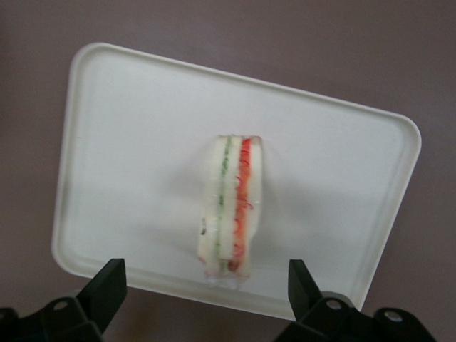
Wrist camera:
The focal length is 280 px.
Operator: Looking at the tray at <128, 128> and the sandwich at <229, 206>, which would measure shorter in length if you took a ruler to it?
Robot: The sandwich.
Operator: From the camera's view, to reach the sandwich at <229, 206>, which way must the tray at <128, 128> travel horizontally?
Robot: Right.
Operator: From the tray at <128, 128>, which vertical direction in the image leads to the sandwich at <229, 206>? Say up or down.
Robot: Down.
